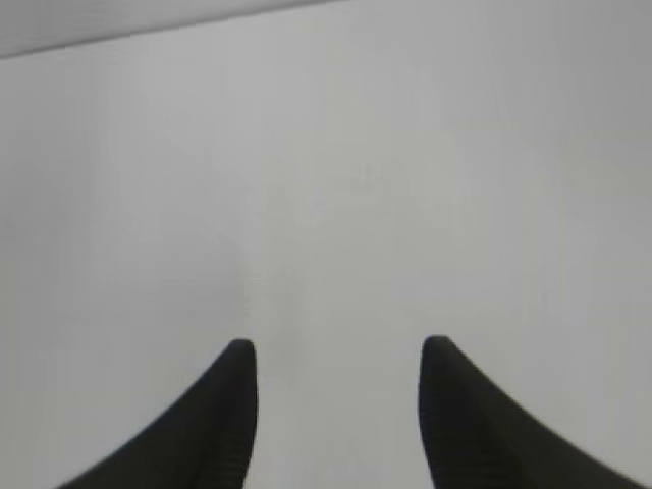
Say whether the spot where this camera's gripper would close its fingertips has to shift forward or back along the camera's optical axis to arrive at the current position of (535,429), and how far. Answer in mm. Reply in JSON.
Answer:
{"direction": "back", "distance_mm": 40}

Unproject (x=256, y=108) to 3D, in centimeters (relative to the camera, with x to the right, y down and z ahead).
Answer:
(-4.2, -7.1, 30.0)

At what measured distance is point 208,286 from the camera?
0.271 meters

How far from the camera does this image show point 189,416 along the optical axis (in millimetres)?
84

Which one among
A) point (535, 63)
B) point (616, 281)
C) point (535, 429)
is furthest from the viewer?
point (535, 63)

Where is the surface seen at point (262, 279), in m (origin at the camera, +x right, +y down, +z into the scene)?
(-0.034, 0.027, 0.265)

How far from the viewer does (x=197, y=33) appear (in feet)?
1.070

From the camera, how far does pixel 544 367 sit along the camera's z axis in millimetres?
225

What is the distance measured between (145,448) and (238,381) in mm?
24

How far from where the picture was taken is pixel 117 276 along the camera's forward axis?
0.935ft

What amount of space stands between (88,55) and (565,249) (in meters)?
0.318

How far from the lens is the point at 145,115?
1.037ft

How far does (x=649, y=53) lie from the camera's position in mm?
258

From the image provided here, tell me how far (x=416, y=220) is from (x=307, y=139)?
7.9 centimetres

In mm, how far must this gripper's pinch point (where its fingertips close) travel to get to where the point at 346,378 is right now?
127

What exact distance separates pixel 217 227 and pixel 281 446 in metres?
0.119

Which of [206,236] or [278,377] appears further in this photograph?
[206,236]

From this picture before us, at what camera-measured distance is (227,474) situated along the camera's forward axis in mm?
90

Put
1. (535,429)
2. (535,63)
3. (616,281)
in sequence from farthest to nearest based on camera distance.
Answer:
(535,63) > (616,281) > (535,429)

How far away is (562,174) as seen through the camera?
249 millimetres

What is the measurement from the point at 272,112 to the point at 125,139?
9.5 cm

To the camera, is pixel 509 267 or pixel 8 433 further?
pixel 8 433

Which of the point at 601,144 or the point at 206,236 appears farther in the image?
the point at 206,236

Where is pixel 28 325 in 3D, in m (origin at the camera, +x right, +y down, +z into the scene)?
(-0.170, 0.056, 0.288)

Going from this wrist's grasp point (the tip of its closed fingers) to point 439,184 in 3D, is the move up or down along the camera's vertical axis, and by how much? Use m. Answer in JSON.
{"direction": "up", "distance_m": 0.058}

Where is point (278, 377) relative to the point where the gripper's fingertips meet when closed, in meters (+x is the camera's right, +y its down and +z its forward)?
(-0.026, 0.039, 0.128)

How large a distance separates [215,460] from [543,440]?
2.01 inches
